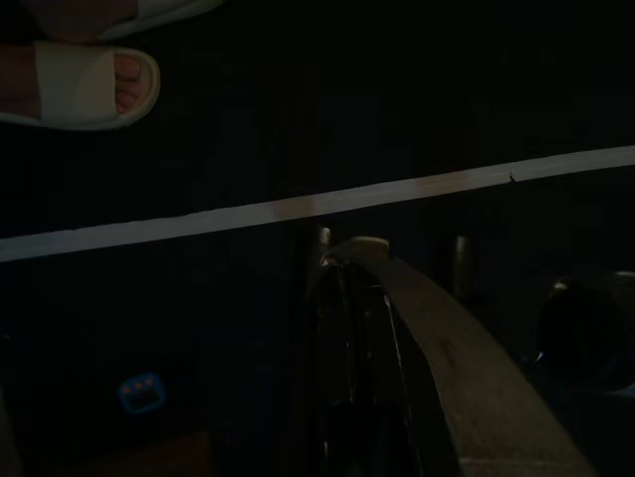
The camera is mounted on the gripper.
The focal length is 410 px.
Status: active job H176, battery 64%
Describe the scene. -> This is a very dim view looking down at a dark surface crossed by a long pale strip. Someone's feet in light slide sandals are at the upper left, and parts of a gripper reach in from the bottom. A small blue outline with reddish dots shows at the lower left.
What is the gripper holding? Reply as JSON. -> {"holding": null}
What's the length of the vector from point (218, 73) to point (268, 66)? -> 7.1 centimeters
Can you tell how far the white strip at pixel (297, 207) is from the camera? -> 60.5 centimeters
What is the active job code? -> It's H176.
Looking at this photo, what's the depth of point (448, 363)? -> 7.7 centimeters
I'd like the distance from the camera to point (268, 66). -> 57.7 centimeters
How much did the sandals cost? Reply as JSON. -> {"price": null, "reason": "can't tell from the photo"}
